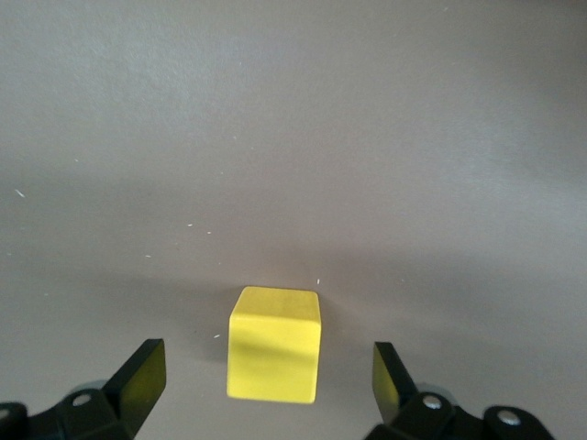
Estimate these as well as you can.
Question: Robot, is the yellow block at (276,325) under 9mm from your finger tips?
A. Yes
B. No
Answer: B

